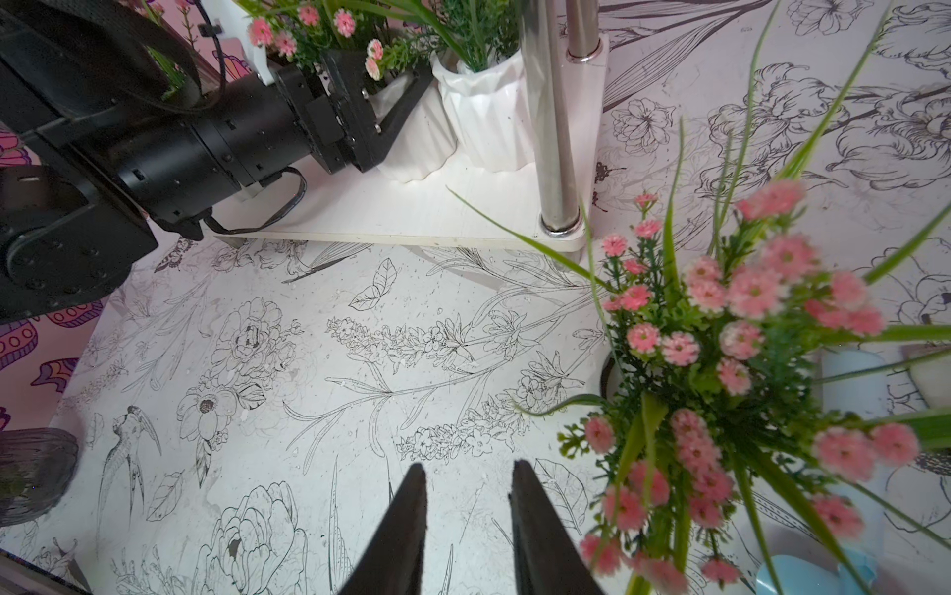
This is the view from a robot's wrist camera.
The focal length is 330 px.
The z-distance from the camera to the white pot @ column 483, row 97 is nine inches.
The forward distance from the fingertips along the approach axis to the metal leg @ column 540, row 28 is four inches.
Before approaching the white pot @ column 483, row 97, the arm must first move zero inches right and four inches up.
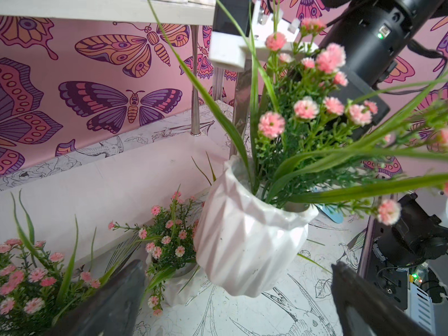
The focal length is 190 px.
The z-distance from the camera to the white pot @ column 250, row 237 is five inches.
